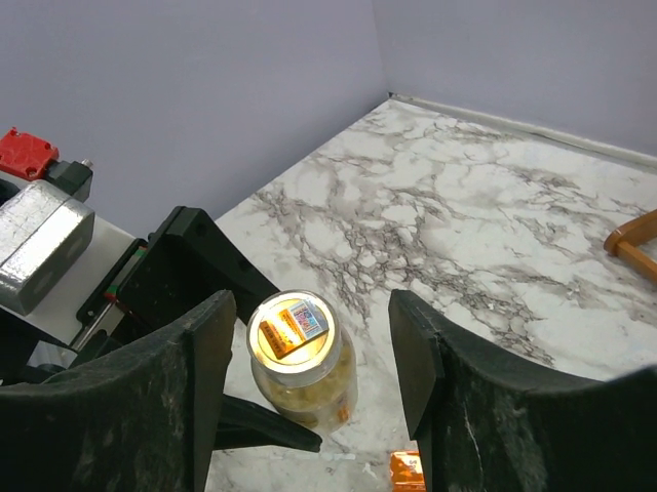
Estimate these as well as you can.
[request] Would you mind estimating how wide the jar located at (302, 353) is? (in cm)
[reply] 4.9 cm.
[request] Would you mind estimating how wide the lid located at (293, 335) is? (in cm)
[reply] 3.9 cm.
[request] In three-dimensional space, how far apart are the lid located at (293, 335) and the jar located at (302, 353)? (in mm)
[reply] 8 mm.
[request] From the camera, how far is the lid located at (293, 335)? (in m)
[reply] 0.165 m.
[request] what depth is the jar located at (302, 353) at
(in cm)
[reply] 16.2 cm.
